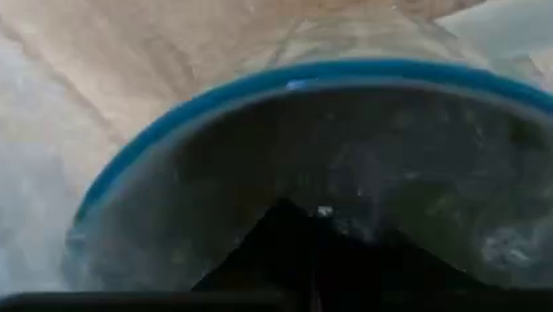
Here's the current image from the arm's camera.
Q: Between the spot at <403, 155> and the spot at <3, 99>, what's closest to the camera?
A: spot at <403, 155>
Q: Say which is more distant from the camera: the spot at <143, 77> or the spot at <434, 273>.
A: spot at <143, 77>
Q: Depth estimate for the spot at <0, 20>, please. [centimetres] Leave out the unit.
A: 14.6
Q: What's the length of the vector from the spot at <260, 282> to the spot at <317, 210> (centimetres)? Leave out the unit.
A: 3.1
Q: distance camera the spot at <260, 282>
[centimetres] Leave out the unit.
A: 5.9
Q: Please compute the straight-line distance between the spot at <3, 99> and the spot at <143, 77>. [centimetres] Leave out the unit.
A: 5.8
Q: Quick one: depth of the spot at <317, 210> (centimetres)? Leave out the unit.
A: 8.7
